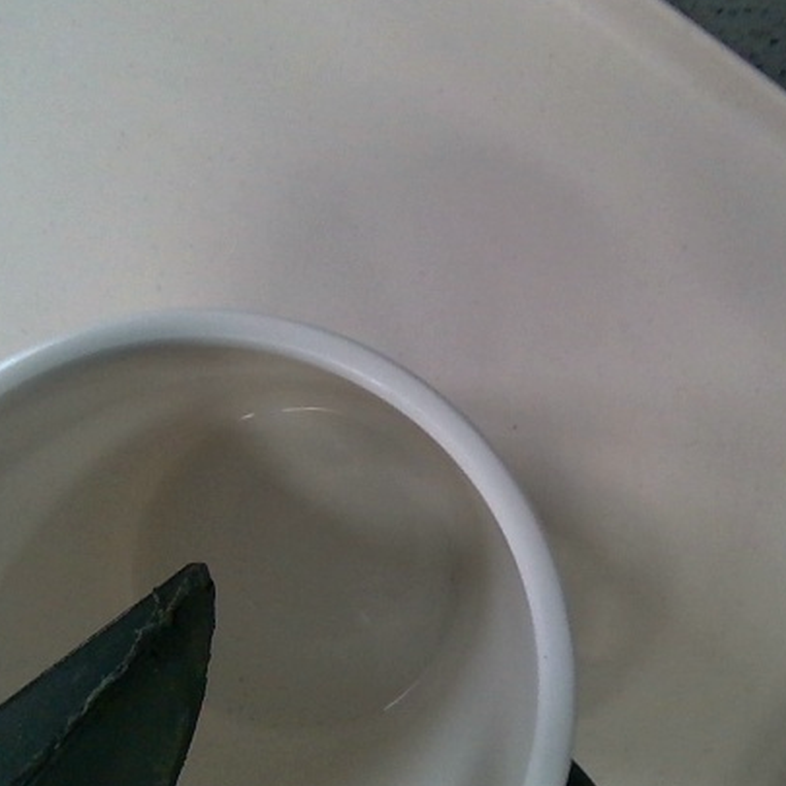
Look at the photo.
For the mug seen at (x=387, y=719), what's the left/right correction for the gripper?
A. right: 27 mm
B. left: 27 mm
B. left: 27 mm
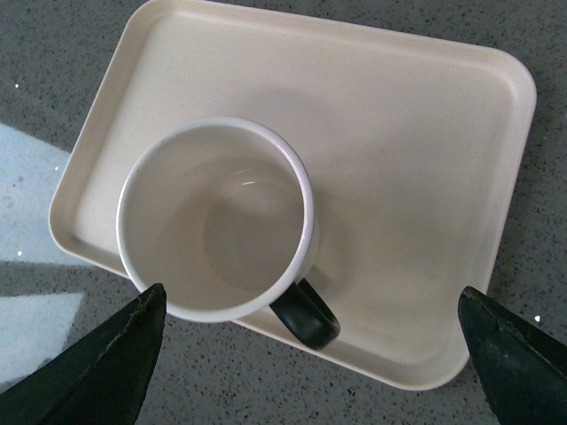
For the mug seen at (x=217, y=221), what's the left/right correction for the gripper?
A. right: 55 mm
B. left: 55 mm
B. left: 55 mm
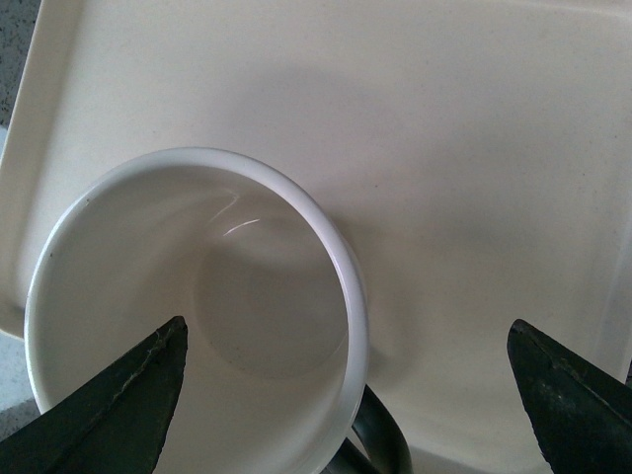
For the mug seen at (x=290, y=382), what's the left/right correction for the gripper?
left: 19 mm
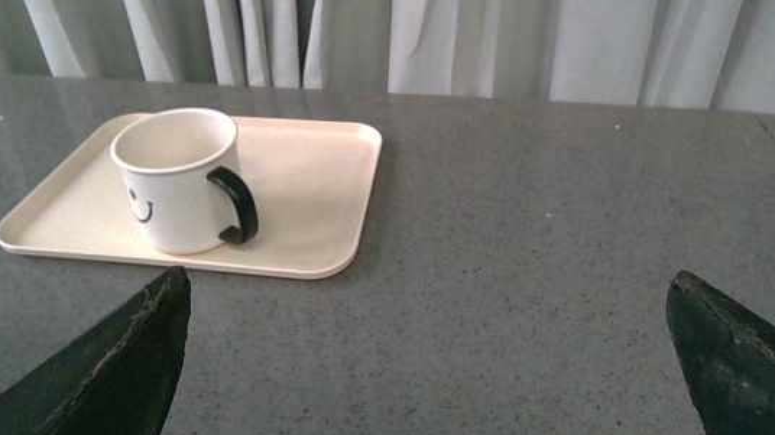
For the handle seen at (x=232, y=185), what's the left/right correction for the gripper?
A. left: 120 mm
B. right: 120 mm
A. left: 120 mm
